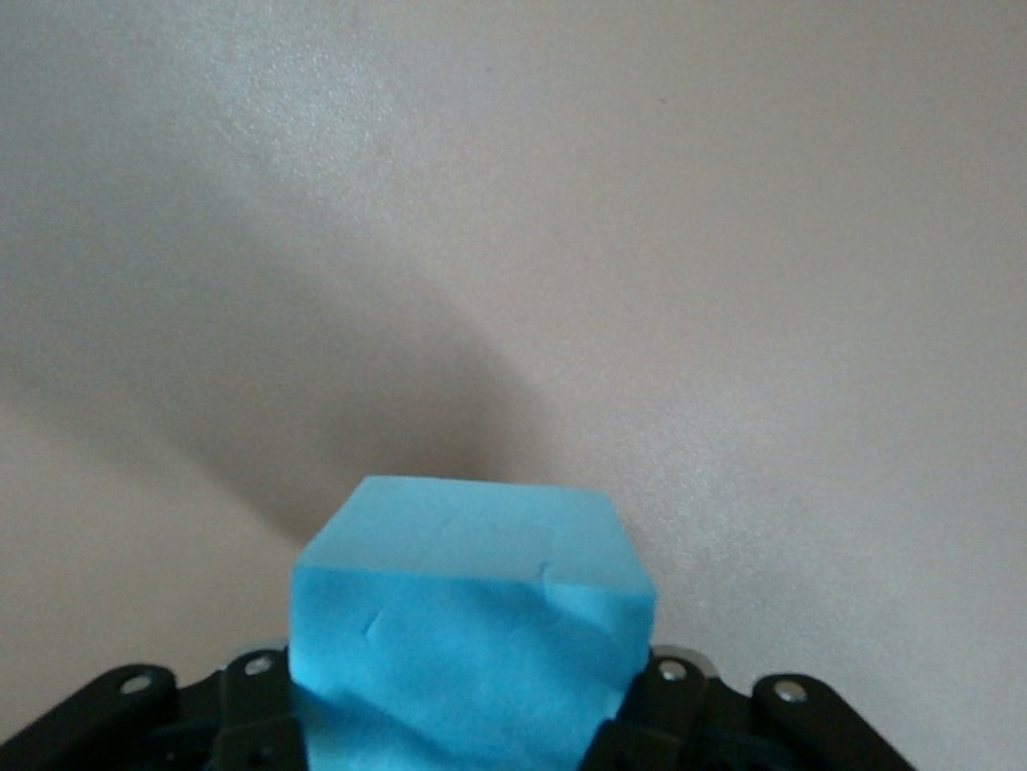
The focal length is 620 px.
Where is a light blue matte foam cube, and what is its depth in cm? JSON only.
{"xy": [472, 617], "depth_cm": 10.3}
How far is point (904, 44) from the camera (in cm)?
19.6
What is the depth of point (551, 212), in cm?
19.6
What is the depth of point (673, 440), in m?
0.210
